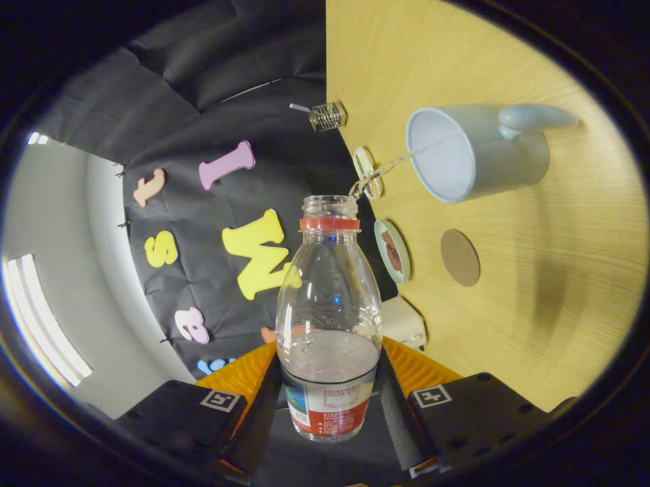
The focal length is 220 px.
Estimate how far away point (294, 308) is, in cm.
9.8
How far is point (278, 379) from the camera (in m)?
0.102
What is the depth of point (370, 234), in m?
0.791
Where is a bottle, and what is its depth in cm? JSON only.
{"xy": [330, 329], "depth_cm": 9.4}
